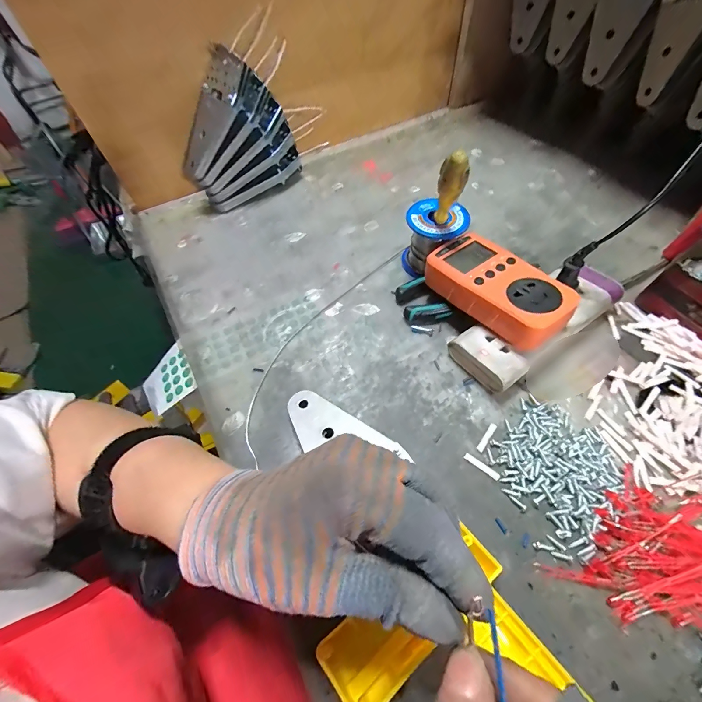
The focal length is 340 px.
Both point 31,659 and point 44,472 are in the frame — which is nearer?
point 31,659

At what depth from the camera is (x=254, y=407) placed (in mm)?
309

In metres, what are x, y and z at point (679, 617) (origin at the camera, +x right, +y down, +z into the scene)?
(0.207, 0.168, 0.213)

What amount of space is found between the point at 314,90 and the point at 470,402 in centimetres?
49.7

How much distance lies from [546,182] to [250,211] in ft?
1.347

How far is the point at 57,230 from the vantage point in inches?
63.93

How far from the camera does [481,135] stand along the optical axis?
54.2 cm

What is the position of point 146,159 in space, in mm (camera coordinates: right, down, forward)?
(-260, -242, 430)

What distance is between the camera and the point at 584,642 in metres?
0.211

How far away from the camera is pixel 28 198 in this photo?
67.09 inches

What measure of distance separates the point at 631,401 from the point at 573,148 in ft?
1.355

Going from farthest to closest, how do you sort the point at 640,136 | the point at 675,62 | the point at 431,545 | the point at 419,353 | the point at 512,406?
the point at 640,136 > the point at 675,62 > the point at 419,353 > the point at 512,406 > the point at 431,545

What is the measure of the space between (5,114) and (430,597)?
2.796 metres

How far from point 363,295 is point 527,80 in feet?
1.548

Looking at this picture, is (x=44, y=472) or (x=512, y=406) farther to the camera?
(x=512, y=406)

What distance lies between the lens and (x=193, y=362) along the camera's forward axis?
337mm

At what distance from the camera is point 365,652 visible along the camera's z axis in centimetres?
20.7

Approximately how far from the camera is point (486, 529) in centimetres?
24.8

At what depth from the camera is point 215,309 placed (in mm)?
372

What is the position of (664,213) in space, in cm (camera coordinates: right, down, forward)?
(39.7, -17.4, 42.9)

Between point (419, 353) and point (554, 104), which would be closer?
point (419, 353)

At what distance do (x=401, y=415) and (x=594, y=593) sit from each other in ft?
0.566

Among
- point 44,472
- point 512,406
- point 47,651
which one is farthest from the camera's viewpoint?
point 512,406
